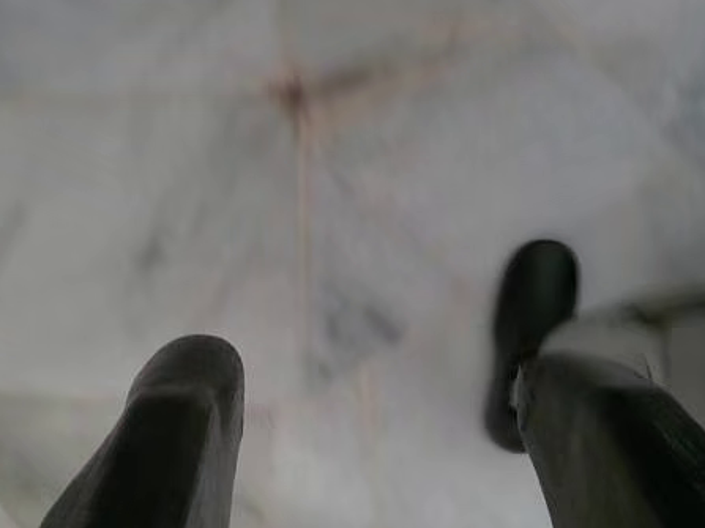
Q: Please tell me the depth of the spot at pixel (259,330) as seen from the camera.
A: 645 mm
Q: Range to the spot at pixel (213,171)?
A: 655 mm
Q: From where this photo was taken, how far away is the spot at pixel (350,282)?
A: 637 mm
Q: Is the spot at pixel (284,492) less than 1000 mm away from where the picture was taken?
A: Yes
